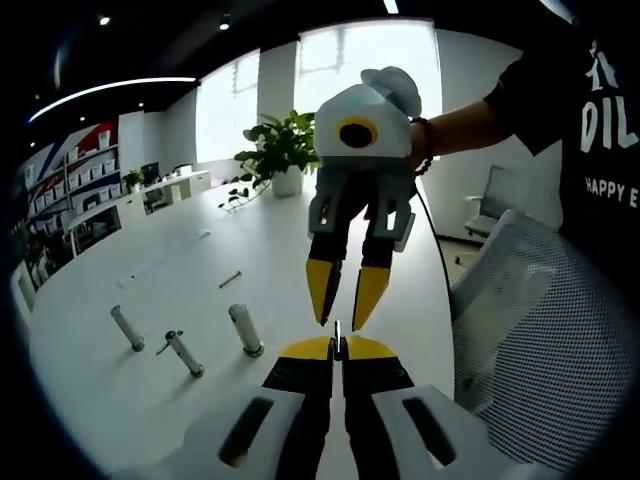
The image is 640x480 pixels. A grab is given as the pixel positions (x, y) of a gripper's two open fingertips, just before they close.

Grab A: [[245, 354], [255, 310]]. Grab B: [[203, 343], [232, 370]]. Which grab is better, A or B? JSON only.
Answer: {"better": "A", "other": "misses"}

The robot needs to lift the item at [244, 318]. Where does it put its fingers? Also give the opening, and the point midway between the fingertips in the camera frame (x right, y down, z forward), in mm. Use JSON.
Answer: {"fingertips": [[227, 336], [263, 323]], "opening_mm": 42, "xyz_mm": [-90, 90, 193]}

